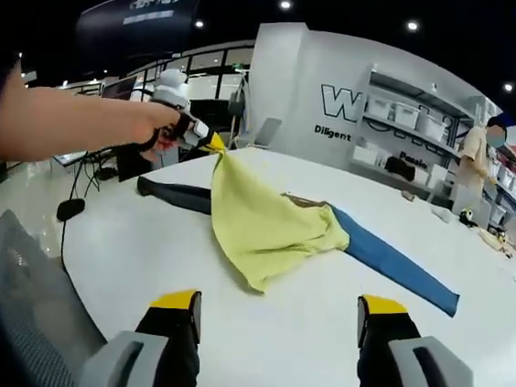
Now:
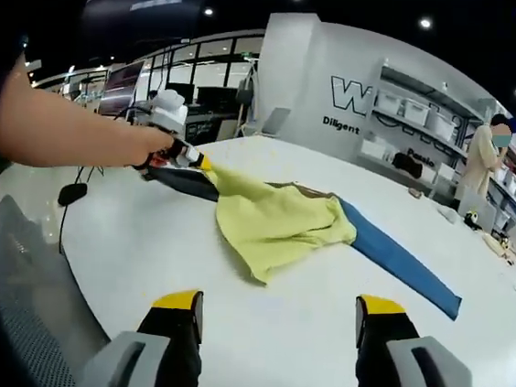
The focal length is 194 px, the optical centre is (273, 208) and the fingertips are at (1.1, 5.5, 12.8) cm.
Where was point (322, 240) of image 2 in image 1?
[316, 247]
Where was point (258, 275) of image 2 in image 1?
[255, 285]
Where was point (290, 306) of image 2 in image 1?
[286, 314]
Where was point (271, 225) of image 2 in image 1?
[266, 236]
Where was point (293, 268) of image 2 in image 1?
[288, 276]
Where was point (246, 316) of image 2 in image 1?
[244, 324]
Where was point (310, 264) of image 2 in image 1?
[305, 272]
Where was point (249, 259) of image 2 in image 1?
[245, 270]
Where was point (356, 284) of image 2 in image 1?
[350, 289]
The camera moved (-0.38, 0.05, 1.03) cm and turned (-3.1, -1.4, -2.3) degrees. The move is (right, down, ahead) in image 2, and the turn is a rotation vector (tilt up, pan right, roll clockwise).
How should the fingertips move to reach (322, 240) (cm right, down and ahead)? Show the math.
Same point in image 1: (316, 247)
Lens distortion: small
With the camera's turn undone = (316, 247) rotated by (3.1, 1.4, 2.3) degrees = (319, 238)
Disparity in x = 319 - 322 = -3 px, too small to triangulate
Depth by eye: about 34.0 cm
Right of the camera: about 8.9 cm
Down from the camera: about 5.7 cm
Offset = (right, down, depth) - fingertips = (8.9, 5.7, 34.0) - (1.1, 5.5, 12.8) = (7.8, 0.2, 21.2) cm
Between the fingers? no
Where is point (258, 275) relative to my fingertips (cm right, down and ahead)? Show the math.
Same point in image 1: (255, 285)
Lens distortion: small
With the camera's turn undone = (255, 285) rotated by (3.1, 1.4, 2.3) degrees = (257, 272)
Disparity in y = 272 - 275 = -3 px, too small to triangulate
Depth by eye: about 25.0 cm
Right of the camera: about -2.0 cm
Down from the camera: about 9.1 cm
Offset = (right, down, depth) - fingertips = (-2.0, 9.1, 25.0) - (1.1, 5.5, 12.8) = (-3.1, 3.6, 12.2) cm
Between the fingers? no
